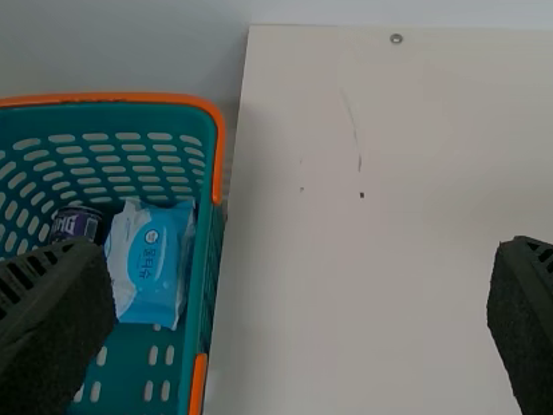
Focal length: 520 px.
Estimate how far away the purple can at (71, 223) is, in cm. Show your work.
True size ≈ 5.3 cm
Edges: (52, 223), (102, 223)
Apparent size = 102 - 52 = 50 px
Depth = focal length * true size / apparent size = 520 * 5.3 / 50 = 55.1 cm
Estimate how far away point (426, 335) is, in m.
0.440
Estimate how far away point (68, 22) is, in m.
0.596
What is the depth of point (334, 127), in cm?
53.8
